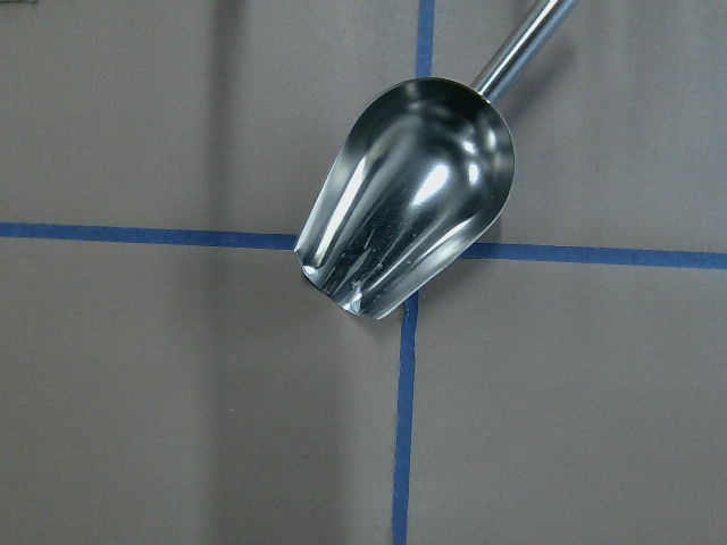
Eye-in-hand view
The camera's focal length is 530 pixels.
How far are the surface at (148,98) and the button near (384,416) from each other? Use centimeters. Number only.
not in this picture
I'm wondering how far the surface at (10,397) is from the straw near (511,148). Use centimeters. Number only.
not visible
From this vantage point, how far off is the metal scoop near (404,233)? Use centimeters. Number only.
31.5
